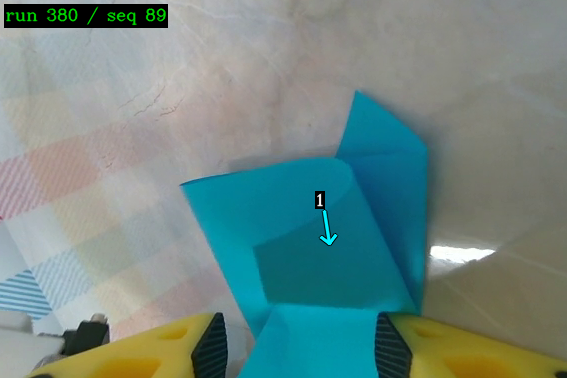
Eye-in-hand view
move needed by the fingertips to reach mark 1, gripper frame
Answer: right by 0.7 centimeters / up by 2.0 centimeters / forward by 0.8 centimeters
